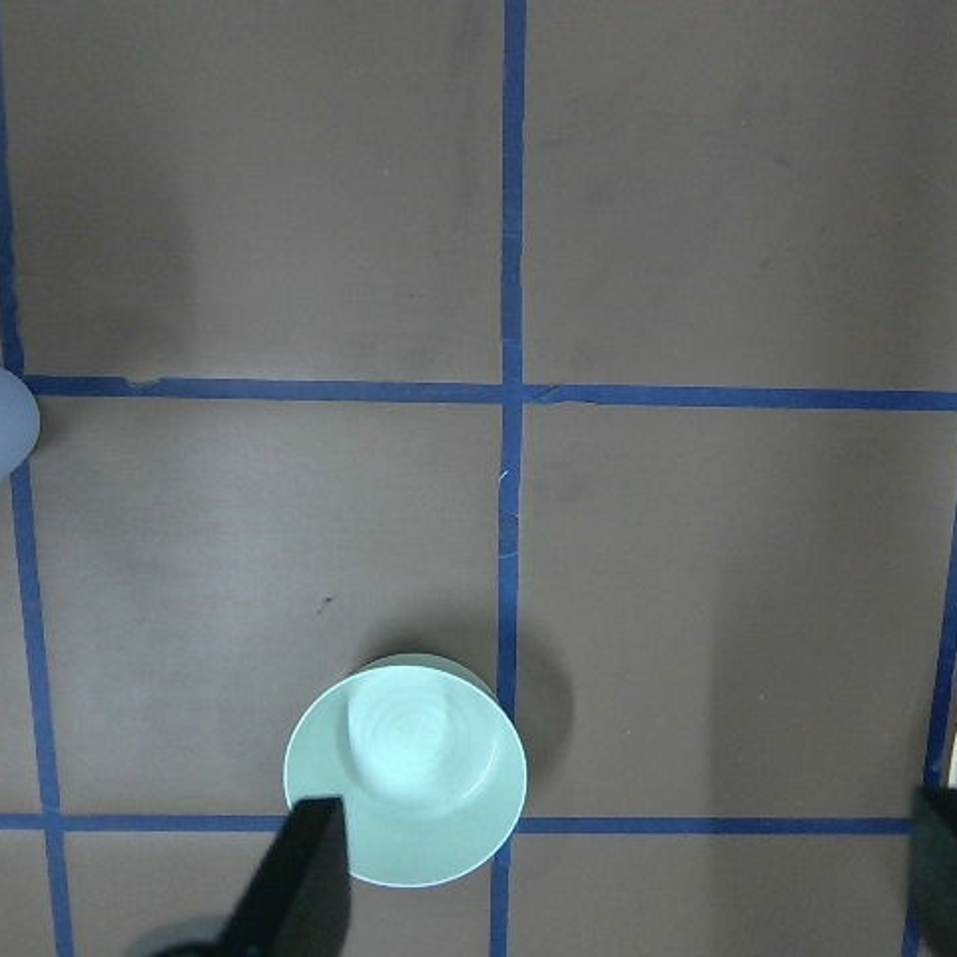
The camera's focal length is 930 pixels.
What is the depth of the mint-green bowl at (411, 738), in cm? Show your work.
Actual size ≈ 11.5 cm
Edges: (336, 687), (488, 858)
Size in pixels = √((488 − 336)² + (858 − 687)²) = 229 px
Distance = focal length × actual size / size in pixels = 930 × 11.5 / 229 = 46.7 cm
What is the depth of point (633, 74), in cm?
43.3
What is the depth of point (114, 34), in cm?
42.4
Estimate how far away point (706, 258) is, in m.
0.45
